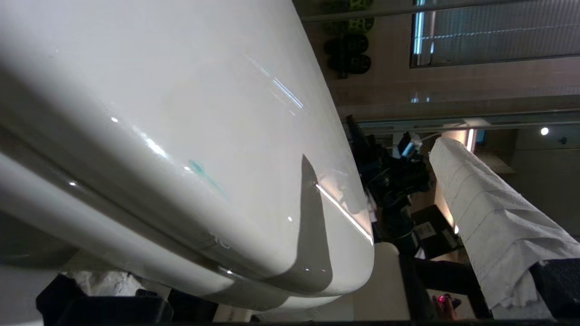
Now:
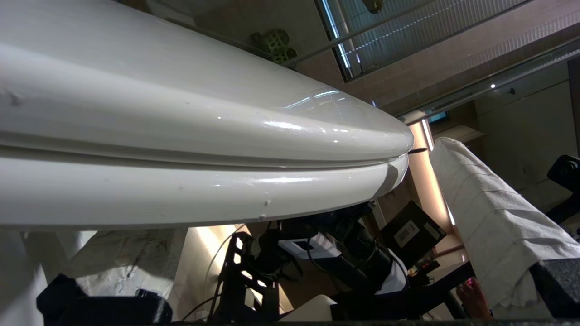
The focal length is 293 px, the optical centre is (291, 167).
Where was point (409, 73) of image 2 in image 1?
[478, 81]
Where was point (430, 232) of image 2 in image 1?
[447, 239]
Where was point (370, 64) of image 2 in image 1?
[442, 59]
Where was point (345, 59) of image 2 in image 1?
[419, 45]
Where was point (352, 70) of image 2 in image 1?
[421, 58]
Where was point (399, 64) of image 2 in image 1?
[471, 69]
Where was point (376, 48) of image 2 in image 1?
[456, 43]
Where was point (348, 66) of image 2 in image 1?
[418, 52]
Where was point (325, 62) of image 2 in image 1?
[399, 38]
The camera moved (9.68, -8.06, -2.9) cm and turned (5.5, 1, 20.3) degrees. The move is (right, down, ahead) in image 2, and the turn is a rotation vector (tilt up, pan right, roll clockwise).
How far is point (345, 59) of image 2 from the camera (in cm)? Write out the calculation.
Same point in image 1: (419, 45)
Lens distortion: small
Corrected for the turn = (419, 45) rotated by (-5.5, -1, -20.3) degrees = (365, 43)
Disparity in x = 365 - 345 = 20 px
Pixels from centre = 365 - 291 = 74 px
Depth = (focal length × move right - pixels from centre × move ahead) / disparity = (293 × 9.68 - 74 × (-2.9)) / 20 = (2836.24 - (-214.6)) / 20 = 3050.84 / 20 = 152.5 cm
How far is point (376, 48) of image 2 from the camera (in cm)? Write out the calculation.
Same point in image 1: (456, 43)
Lens distortion: small
Corrected for the turn = (456, 43) rotated by (-5.5, -1, -20.3) degrees = (397, 30)
Disparity in x = 397 - 376 = 21 px
Pixels from centre = 397 - 291 = 106 px
Depth = (focal length × move right - pixels from centre × move ahead) / disparity = (293 × 9.68 - 106 × (-2.9)) / 21 = (2836.24 - (-307.4)) / 21 = 3143.64 / 21 = 149.7 cm
